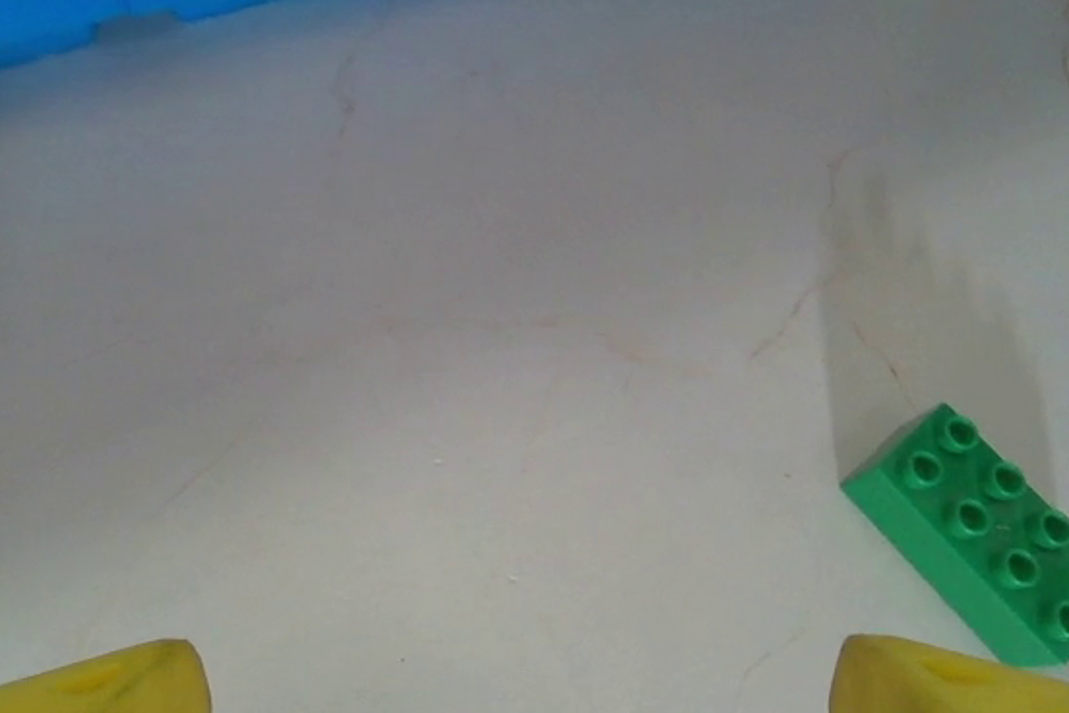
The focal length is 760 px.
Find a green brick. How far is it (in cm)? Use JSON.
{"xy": [1011, 564], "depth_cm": 19.2}
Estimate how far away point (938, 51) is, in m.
0.287
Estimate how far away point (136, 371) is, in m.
0.205
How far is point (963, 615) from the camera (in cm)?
20.2
